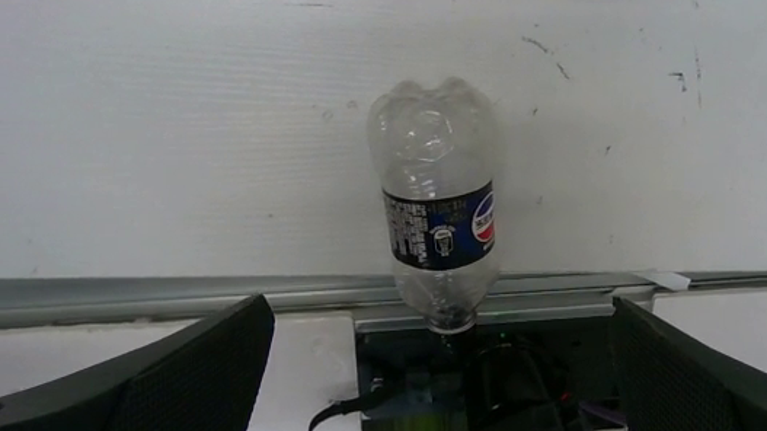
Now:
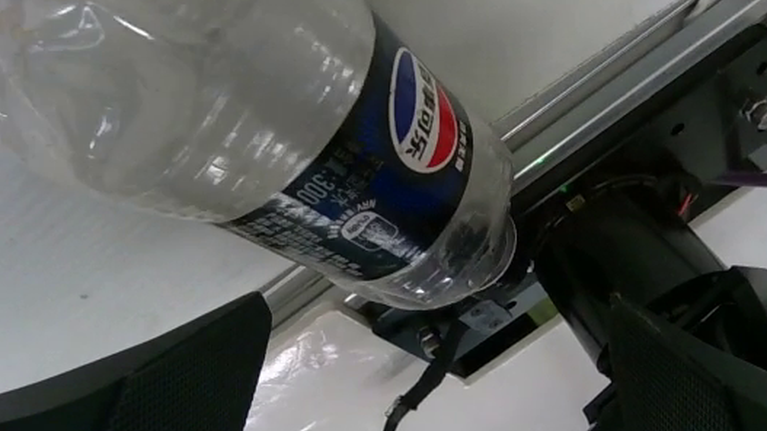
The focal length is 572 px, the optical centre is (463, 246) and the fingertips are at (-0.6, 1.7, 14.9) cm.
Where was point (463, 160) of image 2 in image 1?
[487, 248]
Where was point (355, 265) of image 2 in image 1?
[425, 254]
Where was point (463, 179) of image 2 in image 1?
[483, 254]
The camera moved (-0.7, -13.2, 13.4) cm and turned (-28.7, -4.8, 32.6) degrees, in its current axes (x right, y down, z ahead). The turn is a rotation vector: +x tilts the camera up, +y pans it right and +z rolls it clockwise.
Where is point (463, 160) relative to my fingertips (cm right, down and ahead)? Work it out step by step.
Same point in image 1: (487, 248)
Lens distortion: small
Corrected for the turn = (487, 248) rotated by (28.7, 4.8, -32.6) degrees = (448, -79)
Disparity in y = -79 − 160 = -239 px
Pixels from centre = -79 − 246 = -325 px
Depth = (focal length × move down − pixels from centre × move ahead) / disparity = (572 × (-13.2) − (-325) × 13.4) / (-239) = (-7550.4 − (-4355)) / (-239) = -3195.4 / (-239) = 13.4 cm
Right of the camera = (x − centre x) × depth / focal length = (463 − 463) × 13.4 / 572 = 0.0 cm
Down from the camera = (y − centre y) × depth / focal length = (160 − 246) × 13.4 / 572 = -2.0 cm
From the fingertips = (right, down, depth) − fingertips = (0.0, -2.0, 13.4) − (-0.6, 1.7, 14.9) = (0.6, -3.7, -1.5) cm
Would the fingertips close on that exact spot? no
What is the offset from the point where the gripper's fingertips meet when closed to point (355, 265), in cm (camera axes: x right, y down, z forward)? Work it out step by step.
Same point in image 1: (425, 254)
Lens distortion: small
Corrected for the turn = (425, 254) rotated by (28.7, 4.8, -32.6) degrees = (394, -30)
Disparity in y = -30 − 265 = -295 px
Pixels from centre = -30 − 246 = -276 px
Depth = (focal length × move down − pixels from centre × move ahead) / disparity = (572 × (-13.2) − (-276) × 13.4) / (-295) = (-7550.4 − (-3698.4)) / (-295) = -3852 / (-295) = 13.1 cm
Right of the camera = (x − centre x) × depth / focal length = (355 − 463) × 13.1 / 572 = -2.5 cm
Down from the camera = (y − centre y) × depth / focal length = (265 − 246) × 13.1 / 572 = 0.4 cm
From the fingertips = (right, down, depth) − fingertips = (-2.5, 0.4, 13.1) − (-0.6, 1.7, 14.9) = (-1.9, -1.3, -1.8) cm
Would the fingertips close on that exact spot? no
